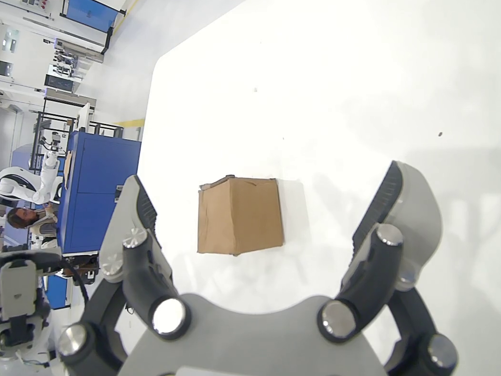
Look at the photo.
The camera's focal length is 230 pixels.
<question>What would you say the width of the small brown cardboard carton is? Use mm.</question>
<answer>107 mm.</answer>
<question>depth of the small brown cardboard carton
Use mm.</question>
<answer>262 mm.</answer>
